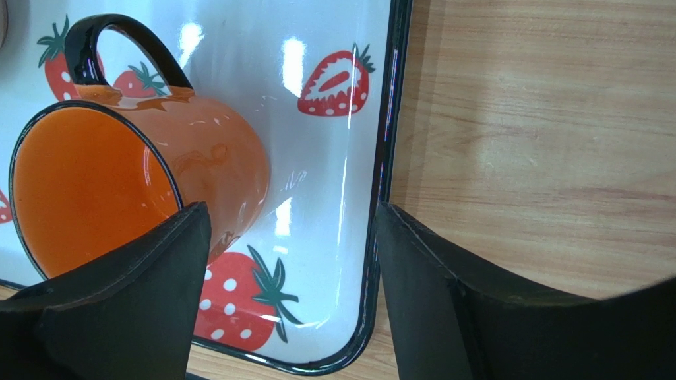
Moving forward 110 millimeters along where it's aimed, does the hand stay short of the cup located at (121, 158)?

no

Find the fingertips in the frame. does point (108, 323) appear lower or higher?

lower

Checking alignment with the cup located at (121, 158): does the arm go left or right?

left

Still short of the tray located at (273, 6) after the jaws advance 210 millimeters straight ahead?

no

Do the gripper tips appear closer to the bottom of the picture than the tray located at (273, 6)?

yes

